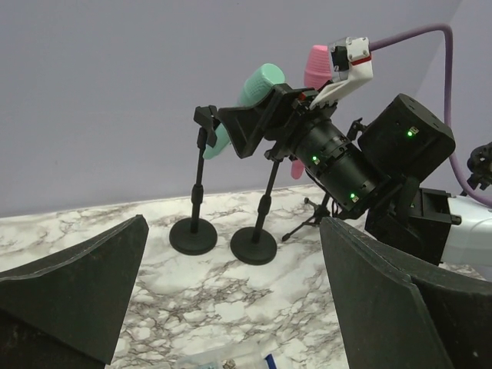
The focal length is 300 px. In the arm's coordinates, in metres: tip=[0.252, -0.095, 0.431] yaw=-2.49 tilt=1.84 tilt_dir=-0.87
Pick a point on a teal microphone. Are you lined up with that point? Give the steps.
Teal microphone: pixel (269, 74)
Going straight down, the gripper lands: below the image
Offset right in the image ≈ 0.031 m
Offset up in the image ≈ 0.271 m
Image right, in the arm's axes = (cos(yaw), sin(yaw)) = (cos(-2.49), sin(-2.49)) = (-0.795, -0.606)
Image up, in the arm's axes = (-sin(yaw), cos(yaw)) = (0.606, -0.795)
Move = offset right × image right + offset up × image up = 0.031 × (-0.795, -0.606) + 0.271 × (0.606, -0.795) = (0.140, -0.234) m
Goal = tip + move = (0.252, -0.095) + (0.140, -0.234) = (0.392, -0.329) m
Length of the move = √(0.140² + (-0.234)²) = 0.273 m
Lined up (within 0.02 m)? 0.273 ≥ 0.02, so no
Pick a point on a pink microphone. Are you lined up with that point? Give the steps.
Pink microphone: pixel (317, 71)
Going straight down, the gripper lands: below the image
Offset right in the image ≈ 0.111 m
Offset up in the image ≈ 0.367 m
Image right, in the arm's axes = (cos(yaw), sin(yaw)) = (cos(-2.49), sin(-2.49)) = (-0.795, -0.606)
Image up, in the arm's axes = (-sin(yaw), cos(yaw)) = (0.606, -0.795)
Move = offset right × image right + offset up × image up = 0.111 × (-0.795, -0.606) + 0.367 × (0.606, -0.795) = (0.134, -0.359) m
Goal = tip + move = (0.252, -0.095) + (0.134, -0.359) = (0.386, -0.454) m
Length of the move = √(0.134² + (-0.359)²) = 0.383 m
Lined up (within 0.02 m)? 0.383 ≥ 0.02, so no
